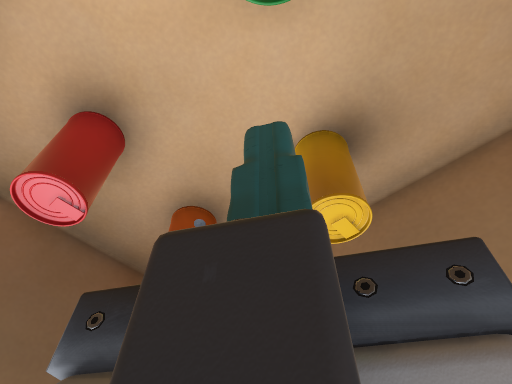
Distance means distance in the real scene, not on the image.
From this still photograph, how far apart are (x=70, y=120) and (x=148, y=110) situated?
73 millimetres

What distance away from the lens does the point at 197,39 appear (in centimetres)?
27.6

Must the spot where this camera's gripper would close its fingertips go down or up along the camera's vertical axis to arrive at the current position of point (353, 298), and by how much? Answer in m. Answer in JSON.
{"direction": "down", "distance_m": 0.042}

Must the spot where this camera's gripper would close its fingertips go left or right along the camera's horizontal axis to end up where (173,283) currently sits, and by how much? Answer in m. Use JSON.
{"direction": "left", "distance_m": 0.020}

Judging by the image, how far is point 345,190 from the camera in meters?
0.260

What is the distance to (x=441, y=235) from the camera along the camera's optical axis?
0.309m

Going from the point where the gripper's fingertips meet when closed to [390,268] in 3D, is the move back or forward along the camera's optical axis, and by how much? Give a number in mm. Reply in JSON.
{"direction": "back", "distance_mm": 89}

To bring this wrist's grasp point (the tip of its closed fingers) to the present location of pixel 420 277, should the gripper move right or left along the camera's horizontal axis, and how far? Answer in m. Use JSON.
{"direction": "right", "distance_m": 0.025}

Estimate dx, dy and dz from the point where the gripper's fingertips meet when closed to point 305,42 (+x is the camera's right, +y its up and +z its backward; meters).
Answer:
(0.034, 0.105, -0.120)

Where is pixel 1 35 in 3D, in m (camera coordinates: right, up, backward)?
(-0.214, 0.131, -0.276)

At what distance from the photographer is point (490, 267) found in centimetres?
6.3

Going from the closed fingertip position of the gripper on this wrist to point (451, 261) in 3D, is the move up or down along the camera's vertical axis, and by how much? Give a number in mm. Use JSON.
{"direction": "down", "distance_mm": 35}

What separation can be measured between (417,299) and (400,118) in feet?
0.973

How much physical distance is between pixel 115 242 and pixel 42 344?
0.140 m

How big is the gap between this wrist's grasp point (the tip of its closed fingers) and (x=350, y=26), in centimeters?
17.4

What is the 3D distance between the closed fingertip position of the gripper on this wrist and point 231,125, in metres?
0.180

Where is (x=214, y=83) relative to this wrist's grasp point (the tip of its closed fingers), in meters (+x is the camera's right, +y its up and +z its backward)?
(-0.046, 0.079, -0.144)

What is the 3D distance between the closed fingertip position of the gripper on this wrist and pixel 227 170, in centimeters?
21.2

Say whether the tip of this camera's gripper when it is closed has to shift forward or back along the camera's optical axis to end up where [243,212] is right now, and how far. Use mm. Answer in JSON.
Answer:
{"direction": "back", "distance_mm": 51}

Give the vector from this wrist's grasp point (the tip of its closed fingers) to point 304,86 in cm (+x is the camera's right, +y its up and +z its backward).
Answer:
(3.7, 7.6, -14.5)
